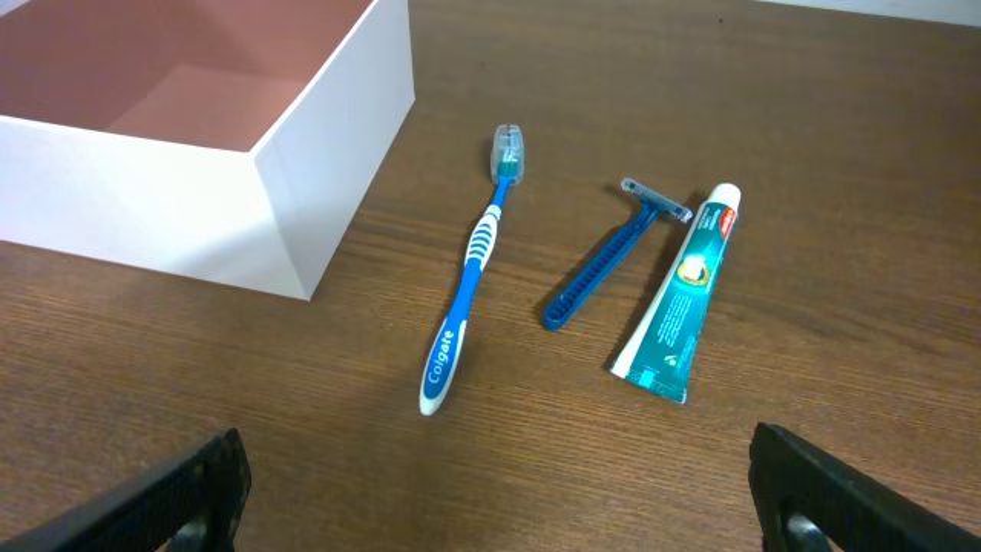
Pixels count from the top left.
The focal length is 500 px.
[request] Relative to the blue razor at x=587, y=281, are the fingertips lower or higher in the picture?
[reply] lower
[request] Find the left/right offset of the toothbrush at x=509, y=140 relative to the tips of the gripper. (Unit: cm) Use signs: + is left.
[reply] -1.3
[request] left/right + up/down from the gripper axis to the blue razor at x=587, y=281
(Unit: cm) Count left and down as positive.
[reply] (-5.3, 4.2)
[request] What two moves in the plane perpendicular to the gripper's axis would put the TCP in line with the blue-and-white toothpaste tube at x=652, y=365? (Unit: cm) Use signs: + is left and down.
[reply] (-7.6, 6.3)
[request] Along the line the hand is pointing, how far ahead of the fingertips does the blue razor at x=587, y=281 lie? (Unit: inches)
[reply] 6.6
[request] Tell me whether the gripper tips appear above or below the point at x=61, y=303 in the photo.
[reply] below
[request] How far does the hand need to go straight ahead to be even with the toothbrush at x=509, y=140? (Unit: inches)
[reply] 9.6
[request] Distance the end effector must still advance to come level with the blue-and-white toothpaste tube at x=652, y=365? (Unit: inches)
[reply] 4.8
